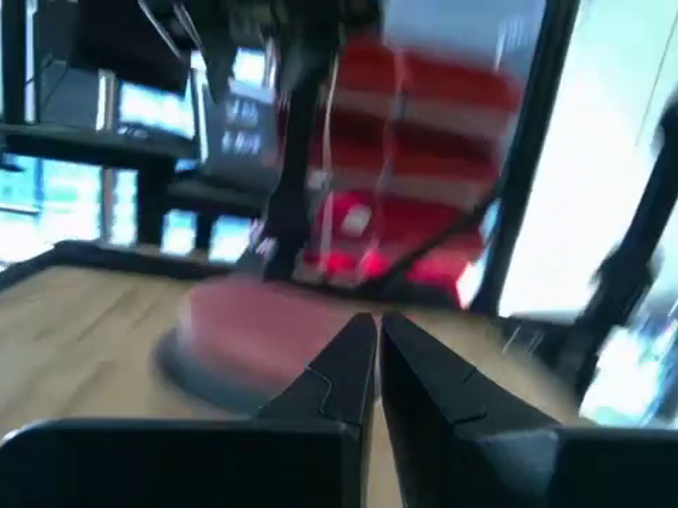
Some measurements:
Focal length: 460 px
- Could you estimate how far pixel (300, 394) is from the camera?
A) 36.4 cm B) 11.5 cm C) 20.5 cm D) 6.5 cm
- D
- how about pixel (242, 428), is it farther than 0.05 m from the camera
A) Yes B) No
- B
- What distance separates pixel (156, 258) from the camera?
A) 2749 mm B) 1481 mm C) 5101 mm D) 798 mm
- D
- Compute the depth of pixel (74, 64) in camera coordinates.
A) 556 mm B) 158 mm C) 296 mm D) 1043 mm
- D
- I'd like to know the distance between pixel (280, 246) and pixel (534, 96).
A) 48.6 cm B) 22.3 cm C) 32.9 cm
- A
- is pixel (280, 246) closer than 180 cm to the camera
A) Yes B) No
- A
